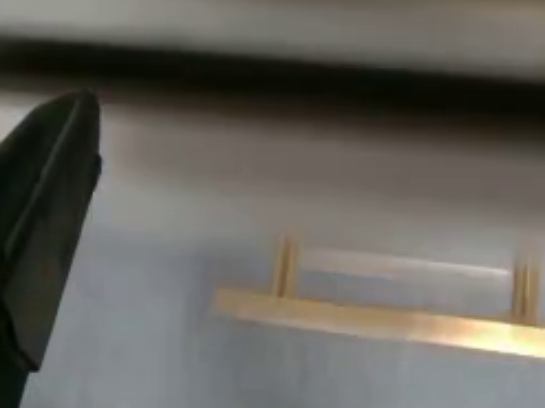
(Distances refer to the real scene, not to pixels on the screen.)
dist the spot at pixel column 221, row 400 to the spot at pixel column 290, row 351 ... 78 mm.
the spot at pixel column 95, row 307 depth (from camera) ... 740 mm.
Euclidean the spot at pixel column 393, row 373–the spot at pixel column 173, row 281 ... 231 mm.
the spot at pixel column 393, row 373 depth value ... 687 mm.
